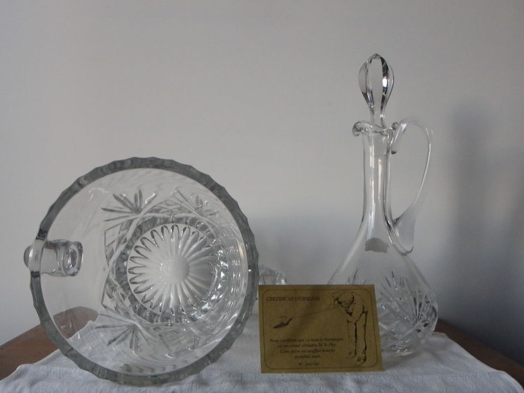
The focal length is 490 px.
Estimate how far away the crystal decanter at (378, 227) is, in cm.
55.5
